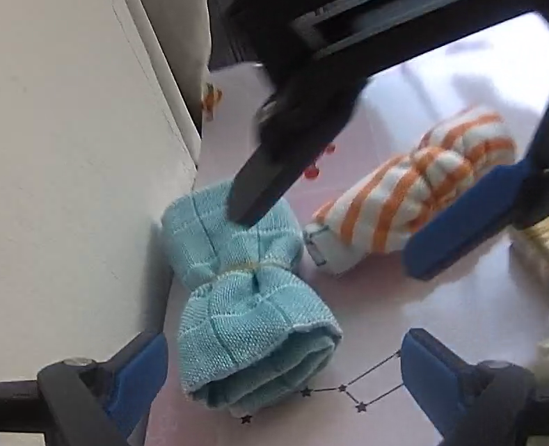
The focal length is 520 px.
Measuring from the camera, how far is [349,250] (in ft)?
0.809

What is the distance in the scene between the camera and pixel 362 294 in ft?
0.840

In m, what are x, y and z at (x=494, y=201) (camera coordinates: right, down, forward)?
(0.063, -0.006, 0.139)

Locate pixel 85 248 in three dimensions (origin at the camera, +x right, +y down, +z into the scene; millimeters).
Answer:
(-94, 13, 244)

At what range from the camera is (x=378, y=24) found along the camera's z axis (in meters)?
0.088

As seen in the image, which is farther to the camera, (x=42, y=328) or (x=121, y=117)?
(x=121, y=117)

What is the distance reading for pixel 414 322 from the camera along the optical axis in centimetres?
23.4

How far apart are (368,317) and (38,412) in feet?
0.594

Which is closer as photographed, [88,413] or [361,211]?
[88,413]

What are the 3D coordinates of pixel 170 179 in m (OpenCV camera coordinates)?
(-0.073, -0.031, 0.358)

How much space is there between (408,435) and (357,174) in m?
0.178

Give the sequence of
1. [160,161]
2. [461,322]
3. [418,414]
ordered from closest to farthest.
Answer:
1. [418,414]
2. [461,322]
3. [160,161]

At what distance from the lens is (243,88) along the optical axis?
0.465 metres

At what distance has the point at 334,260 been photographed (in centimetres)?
24.9

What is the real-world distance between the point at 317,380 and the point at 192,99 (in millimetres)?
298

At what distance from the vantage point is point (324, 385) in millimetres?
224

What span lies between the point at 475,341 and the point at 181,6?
0.334 meters

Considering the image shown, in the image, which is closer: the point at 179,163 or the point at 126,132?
the point at 126,132

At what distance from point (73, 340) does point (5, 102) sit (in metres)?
0.110

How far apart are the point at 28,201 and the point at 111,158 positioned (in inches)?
3.21

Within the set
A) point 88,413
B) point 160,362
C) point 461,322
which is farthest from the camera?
point 461,322

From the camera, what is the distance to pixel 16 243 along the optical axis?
0.640 ft

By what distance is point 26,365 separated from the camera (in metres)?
0.186
